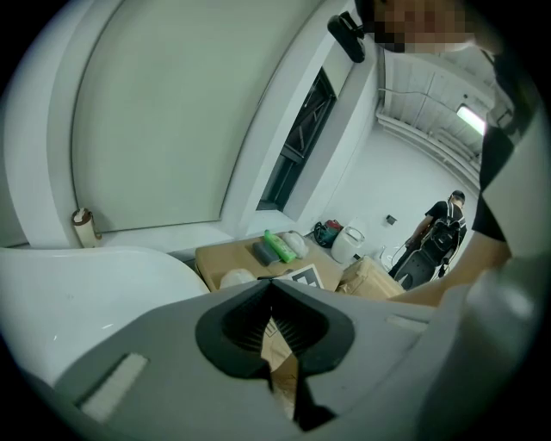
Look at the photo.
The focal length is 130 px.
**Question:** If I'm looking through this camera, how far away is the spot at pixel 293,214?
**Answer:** 1541 mm.

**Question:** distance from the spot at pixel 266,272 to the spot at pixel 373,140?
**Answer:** 3033 mm.

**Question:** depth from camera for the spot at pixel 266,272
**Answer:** 542 mm.

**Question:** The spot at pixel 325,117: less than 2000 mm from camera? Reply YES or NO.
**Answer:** YES.

